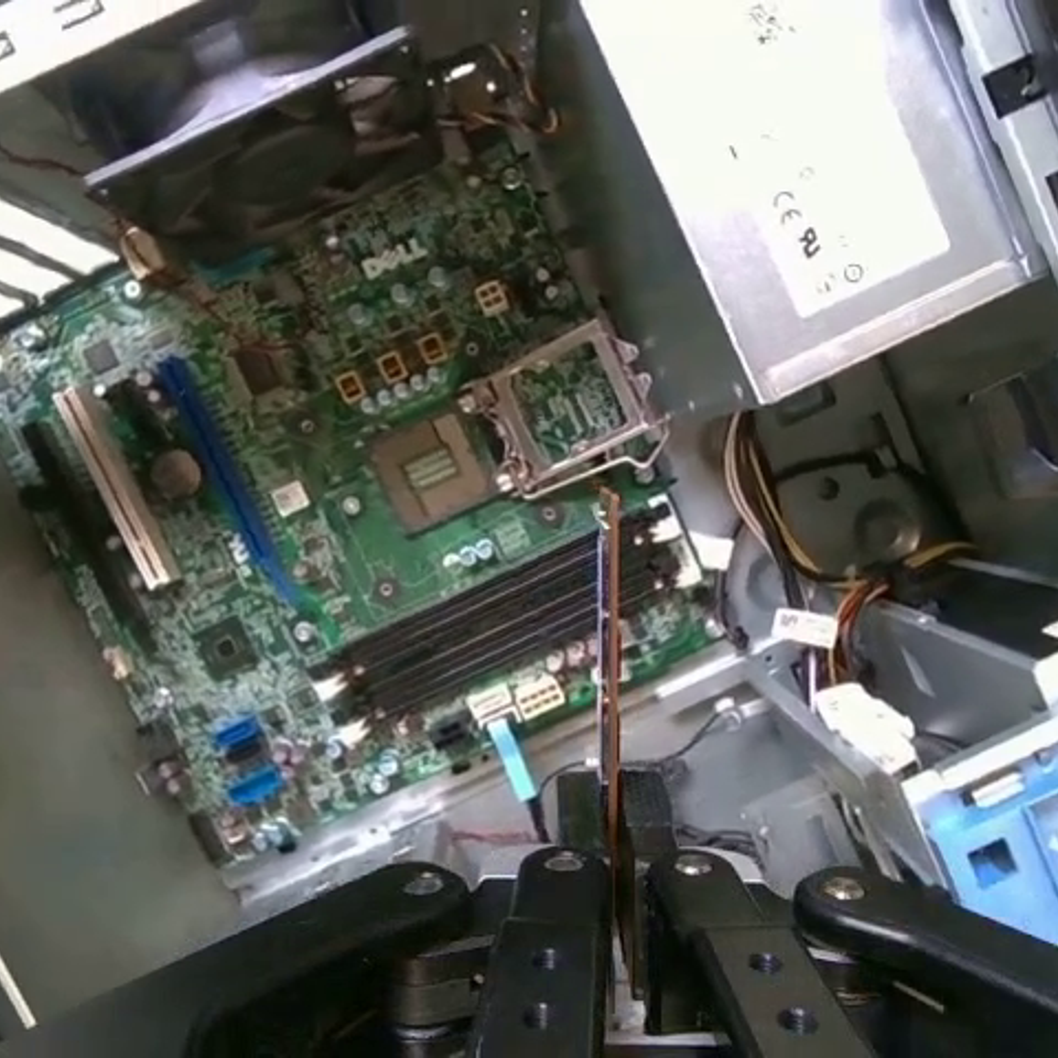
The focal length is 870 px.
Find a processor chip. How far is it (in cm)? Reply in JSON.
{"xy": [428, 463], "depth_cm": 36.0}
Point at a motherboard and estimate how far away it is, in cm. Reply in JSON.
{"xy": [309, 463], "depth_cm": 36.0}
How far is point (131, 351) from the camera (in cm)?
35.5
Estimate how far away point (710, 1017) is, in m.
0.089
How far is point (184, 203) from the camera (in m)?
0.247
